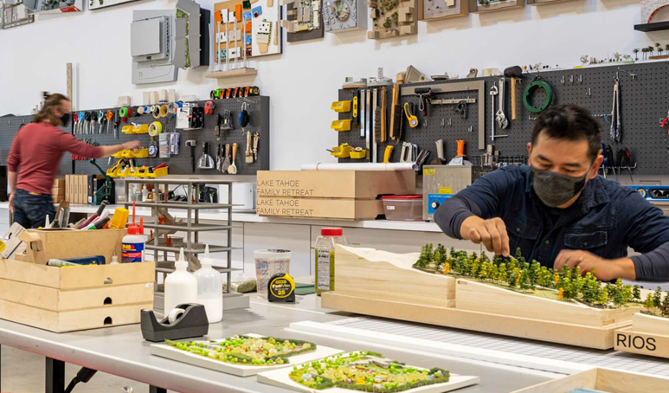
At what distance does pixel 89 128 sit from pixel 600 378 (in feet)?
21.5

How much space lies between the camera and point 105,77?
7.23m

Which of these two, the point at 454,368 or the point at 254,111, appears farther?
the point at 254,111

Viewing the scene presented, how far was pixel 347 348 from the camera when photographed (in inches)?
62.9

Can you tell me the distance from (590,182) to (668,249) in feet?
1.07

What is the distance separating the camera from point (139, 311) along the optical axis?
192cm

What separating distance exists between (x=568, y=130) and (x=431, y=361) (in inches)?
39.9

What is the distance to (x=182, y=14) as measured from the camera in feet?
20.6

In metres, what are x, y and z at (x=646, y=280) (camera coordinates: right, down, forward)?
(0.84, 0.23, 2.08)

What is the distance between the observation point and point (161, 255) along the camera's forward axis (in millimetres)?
2242

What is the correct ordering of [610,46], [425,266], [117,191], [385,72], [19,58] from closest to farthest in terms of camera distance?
1. [425,266]
2. [610,46]
3. [385,72]
4. [117,191]
5. [19,58]

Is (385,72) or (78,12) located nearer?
(385,72)

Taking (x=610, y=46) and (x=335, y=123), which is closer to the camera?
(x=610, y=46)

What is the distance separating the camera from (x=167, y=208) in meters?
2.17

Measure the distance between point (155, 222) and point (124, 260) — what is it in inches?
6.7

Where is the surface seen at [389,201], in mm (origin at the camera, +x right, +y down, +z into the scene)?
(317, 27, 4517)

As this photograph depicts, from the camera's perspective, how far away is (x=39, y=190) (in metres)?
4.94

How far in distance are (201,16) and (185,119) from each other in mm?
833

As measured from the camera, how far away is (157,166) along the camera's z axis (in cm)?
637

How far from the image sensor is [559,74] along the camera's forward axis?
417 centimetres

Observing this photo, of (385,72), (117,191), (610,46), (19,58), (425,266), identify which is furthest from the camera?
(19,58)

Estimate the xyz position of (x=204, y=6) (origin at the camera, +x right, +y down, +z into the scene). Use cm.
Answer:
(-102, -150, 634)

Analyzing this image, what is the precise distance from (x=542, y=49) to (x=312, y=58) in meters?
1.76
